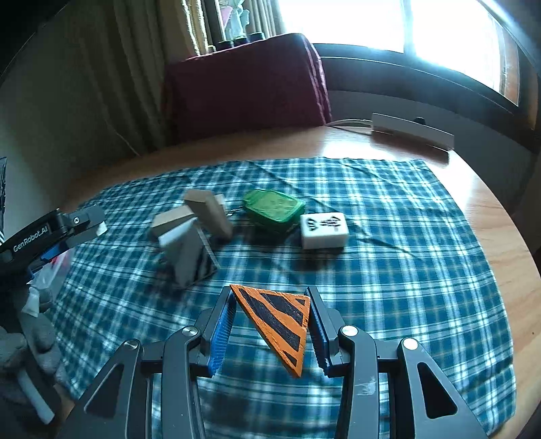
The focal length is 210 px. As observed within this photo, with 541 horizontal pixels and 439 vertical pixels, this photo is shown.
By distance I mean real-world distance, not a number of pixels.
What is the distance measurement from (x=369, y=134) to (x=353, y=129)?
0.137 feet

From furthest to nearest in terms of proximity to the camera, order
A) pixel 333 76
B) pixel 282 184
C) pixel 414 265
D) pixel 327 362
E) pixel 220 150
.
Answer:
pixel 333 76 → pixel 220 150 → pixel 282 184 → pixel 414 265 → pixel 327 362

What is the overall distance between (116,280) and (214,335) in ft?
0.636

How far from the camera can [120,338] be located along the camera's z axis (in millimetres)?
139

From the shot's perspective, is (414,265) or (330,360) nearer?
(330,360)

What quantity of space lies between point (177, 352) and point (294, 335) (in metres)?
0.050

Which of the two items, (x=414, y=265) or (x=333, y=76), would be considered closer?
(x=414, y=265)

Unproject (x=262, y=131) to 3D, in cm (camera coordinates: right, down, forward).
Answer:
(-2.1, -23.7, 42.7)

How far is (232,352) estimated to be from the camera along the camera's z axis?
13.0 centimetres

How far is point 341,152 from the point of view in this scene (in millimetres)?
307

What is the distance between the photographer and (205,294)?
16.7cm

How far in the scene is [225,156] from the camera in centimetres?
35.3

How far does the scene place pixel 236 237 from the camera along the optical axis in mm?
206

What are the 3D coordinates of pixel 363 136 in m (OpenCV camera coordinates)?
(0.185, -0.202, 0.353)

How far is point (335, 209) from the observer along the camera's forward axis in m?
0.211

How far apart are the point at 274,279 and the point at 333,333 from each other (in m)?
0.097

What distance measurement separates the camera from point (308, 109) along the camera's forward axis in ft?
1.302
